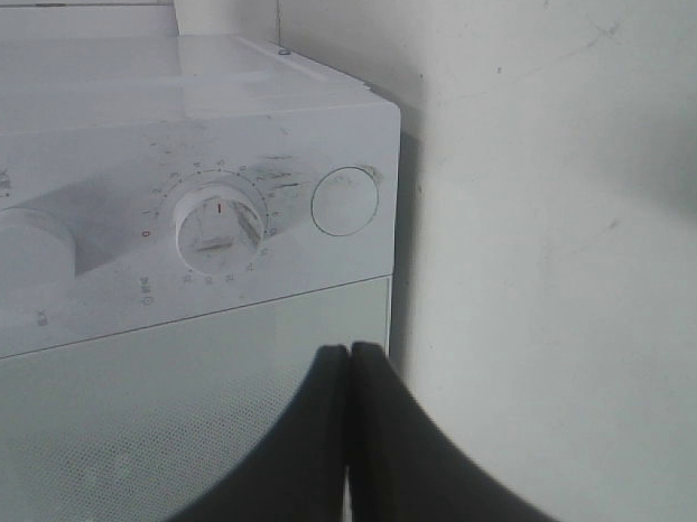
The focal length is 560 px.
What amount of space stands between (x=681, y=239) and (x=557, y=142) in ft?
0.184

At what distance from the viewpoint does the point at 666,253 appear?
0.549ft

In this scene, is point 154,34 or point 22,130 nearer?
point 22,130

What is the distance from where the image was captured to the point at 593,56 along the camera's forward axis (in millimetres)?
179

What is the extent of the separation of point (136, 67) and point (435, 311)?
225 millimetres

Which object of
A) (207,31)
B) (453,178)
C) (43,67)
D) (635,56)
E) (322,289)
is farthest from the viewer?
(207,31)

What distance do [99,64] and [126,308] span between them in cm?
17.8

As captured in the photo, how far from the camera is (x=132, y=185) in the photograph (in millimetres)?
227

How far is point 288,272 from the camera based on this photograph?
0.901 ft

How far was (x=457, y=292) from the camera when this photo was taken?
27.8 cm

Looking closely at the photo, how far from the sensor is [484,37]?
226 millimetres

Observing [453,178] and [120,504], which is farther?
[120,504]

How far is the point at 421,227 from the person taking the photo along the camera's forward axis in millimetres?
300

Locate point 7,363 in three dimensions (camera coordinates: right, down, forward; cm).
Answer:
(-14.4, 4.3, 24.0)

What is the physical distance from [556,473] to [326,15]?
30.6 cm

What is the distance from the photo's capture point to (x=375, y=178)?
272mm

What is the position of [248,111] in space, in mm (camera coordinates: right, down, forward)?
(-43, -64, 237)

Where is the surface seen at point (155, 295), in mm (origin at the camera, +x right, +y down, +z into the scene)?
(-87, 15, 252)

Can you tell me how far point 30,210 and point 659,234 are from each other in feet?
0.715

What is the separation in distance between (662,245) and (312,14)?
314mm

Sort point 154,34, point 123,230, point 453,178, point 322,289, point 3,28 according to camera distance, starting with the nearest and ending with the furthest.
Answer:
1. point 123,230
2. point 453,178
3. point 322,289
4. point 3,28
5. point 154,34

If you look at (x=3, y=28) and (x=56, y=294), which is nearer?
(x=56, y=294)

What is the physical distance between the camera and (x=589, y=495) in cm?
21.6
